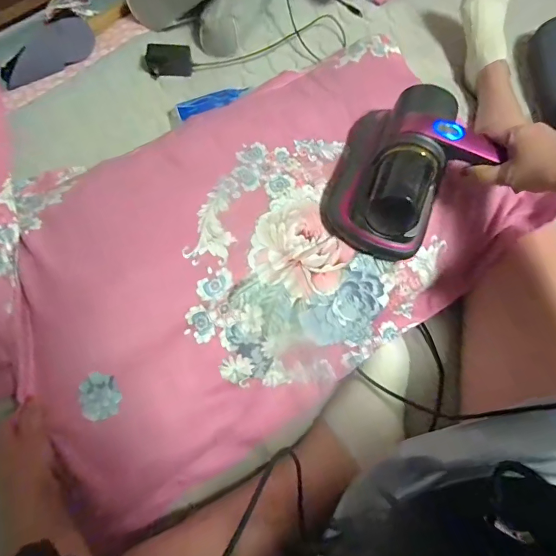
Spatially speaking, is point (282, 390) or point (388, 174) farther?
point (282, 390)

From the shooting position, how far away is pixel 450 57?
0.748 m

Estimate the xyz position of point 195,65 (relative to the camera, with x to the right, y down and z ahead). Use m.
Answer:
(-0.153, -0.400, 0.704)

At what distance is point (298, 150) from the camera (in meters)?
0.541

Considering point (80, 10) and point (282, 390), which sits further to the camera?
point (80, 10)

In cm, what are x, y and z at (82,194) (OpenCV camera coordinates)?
(-25.8, -11.2, 50.8)

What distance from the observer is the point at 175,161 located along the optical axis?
1.767ft

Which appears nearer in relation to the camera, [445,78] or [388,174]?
[388,174]

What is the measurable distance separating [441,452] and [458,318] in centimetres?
18.3

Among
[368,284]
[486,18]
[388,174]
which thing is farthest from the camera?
[486,18]

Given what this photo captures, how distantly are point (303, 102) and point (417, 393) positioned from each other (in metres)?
0.456

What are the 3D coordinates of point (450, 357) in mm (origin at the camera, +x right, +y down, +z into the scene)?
(244, 110, 561)

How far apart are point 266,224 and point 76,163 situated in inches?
14.21

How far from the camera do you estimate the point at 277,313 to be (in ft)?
1.548

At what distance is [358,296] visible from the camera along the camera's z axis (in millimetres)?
500

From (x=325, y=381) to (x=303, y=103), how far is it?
0.404 meters

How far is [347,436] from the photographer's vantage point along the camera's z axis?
0.507 m

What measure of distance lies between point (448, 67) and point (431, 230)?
43.6 cm

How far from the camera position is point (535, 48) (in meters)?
0.761

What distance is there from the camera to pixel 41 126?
63.6cm

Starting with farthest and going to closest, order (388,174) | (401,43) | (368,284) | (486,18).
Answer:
(401,43) > (486,18) > (368,284) > (388,174)

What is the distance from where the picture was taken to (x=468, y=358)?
21.87 inches

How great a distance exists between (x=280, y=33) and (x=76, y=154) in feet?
1.457
